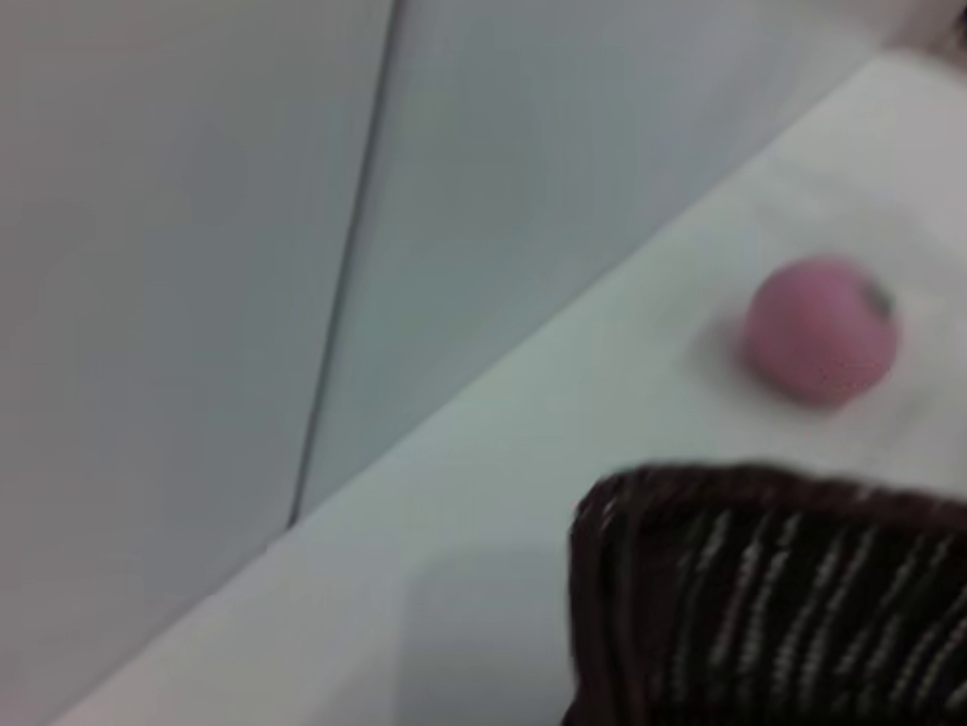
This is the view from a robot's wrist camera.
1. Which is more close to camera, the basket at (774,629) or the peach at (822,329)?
The basket.
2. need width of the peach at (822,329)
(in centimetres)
6.2 cm.
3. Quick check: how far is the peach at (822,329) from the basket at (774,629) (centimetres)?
15.2 cm.
